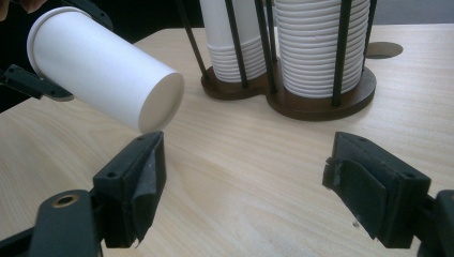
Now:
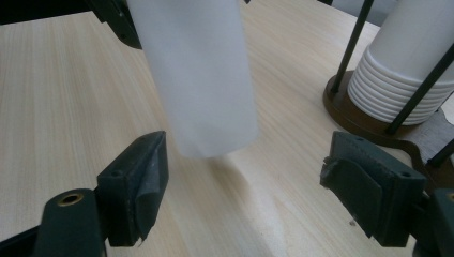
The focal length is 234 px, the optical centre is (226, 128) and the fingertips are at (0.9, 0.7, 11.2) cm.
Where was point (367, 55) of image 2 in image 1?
[207, 45]
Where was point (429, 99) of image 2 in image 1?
[251, 55]
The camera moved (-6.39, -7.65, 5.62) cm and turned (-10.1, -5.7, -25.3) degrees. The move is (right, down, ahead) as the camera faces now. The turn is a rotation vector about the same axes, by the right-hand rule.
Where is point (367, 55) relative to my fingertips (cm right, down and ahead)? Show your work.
Same point in image 1: (207, 45)
Lens distortion: small
Without the rotation = (207, 45) rotated by (10.1, 5.7, 25.3) degrees = (279, 1)
Disparity in x = 279 − 367 = -88 px
Pixels from centre = 279 − 226 = 53 px
Depth = (focal length × move right − pixels from centre × move ahead) ÷ disparity = (234 × (-6.39) − 53 × 5.62) ÷ (-88) = (-1495.26 − 297.86) ÷ (-88) = -1793.12 ÷ (-88) = 20.4 cm
Right of the camera ≈ 12.4 cm
Down from the camera ≈ -6.5 cm
Offset = (right, down, depth) − fingertips = (12.4, -6.5, 20.4) − (0.9, 0.7, 11.2) = (11.5, -7.2, 9.2) cm
Between the fingers? no
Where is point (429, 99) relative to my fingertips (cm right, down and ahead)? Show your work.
Same point in image 1: (251, 55)
Lens distortion: small
Without the rotation = (251, 55) rotated by (10.1, 5.7, 25.3) degrees = (318, 31)
Disparity in x = 318 − 429 = -111 px
Pixels from centre = 318 − 226 = 92 px
Depth = (focal length × move right − pixels from centre × move ahead) ÷ disparity = (234 × (-6.39) − 92 × 5.62) ÷ (-111) = (-1495.26 − 517.04) ÷ (-111) = -2012.3 ÷ (-111) = 18.1 cm
Right of the camera ≈ 15.9 cm
Down from the camera ≈ -2.3 cm
Offset = (right, down, depth) − fingertips = (15.9, -2.3, 18.1) − (0.9, 0.7, 11.2) = (15.0, -3.0, 6.9) cm
Between the fingers? no
